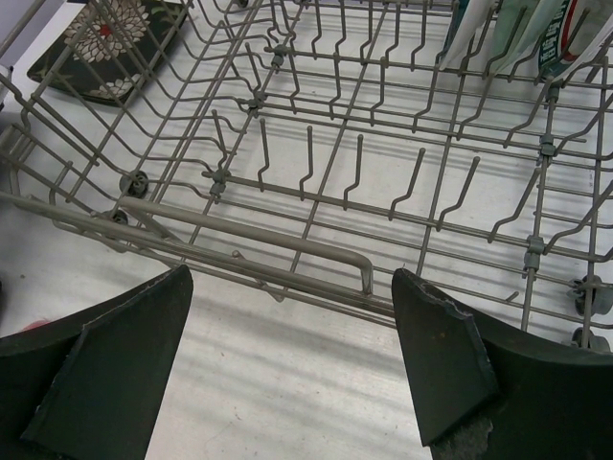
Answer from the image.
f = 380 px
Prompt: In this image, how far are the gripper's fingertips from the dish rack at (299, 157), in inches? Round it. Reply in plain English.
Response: Distance from the fingertips to the dish rack at (299, 157): 12 inches.

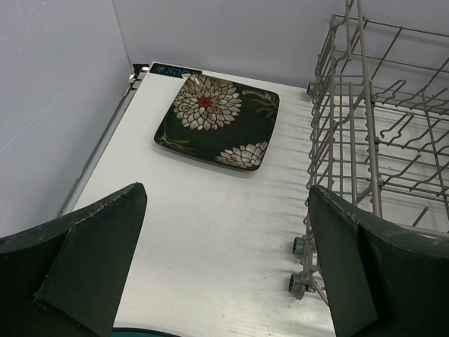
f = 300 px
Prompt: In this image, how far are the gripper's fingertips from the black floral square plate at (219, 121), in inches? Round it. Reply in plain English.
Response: Distance from the fingertips to the black floral square plate at (219, 121): 17 inches.

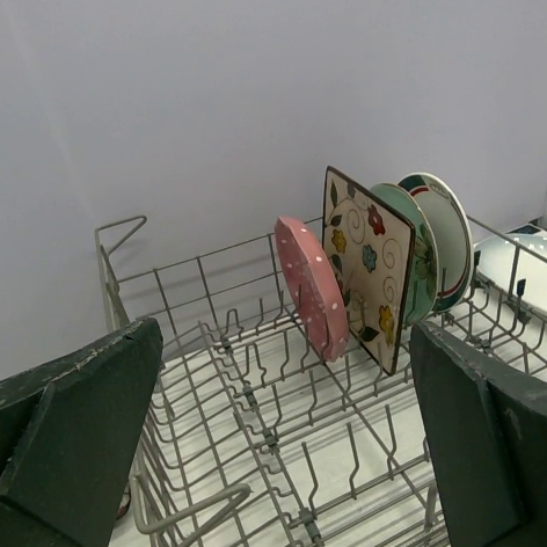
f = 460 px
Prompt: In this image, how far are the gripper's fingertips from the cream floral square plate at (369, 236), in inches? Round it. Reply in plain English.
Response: Distance from the fingertips to the cream floral square plate at (369, 236): 17 inches.

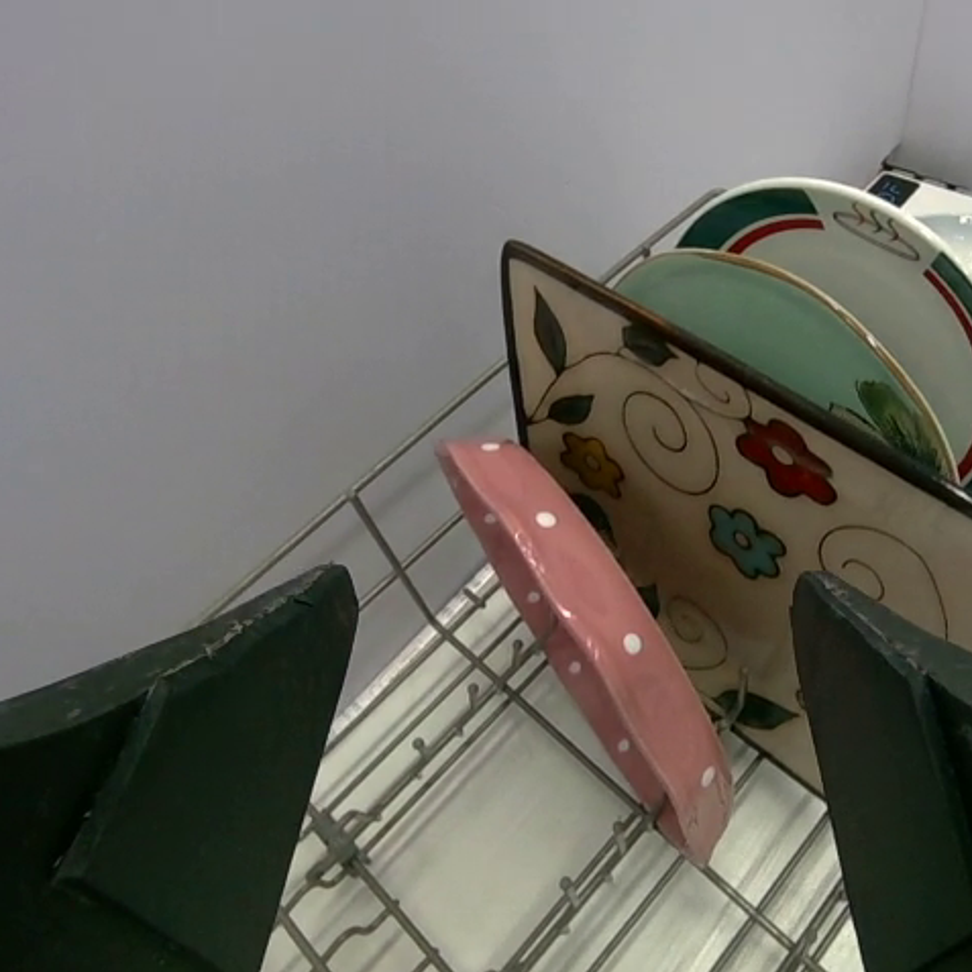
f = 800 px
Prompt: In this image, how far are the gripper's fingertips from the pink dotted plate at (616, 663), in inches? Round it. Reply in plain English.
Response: Distance from the fingertips to the pink dotted plate at (616, 663): 3 inches.

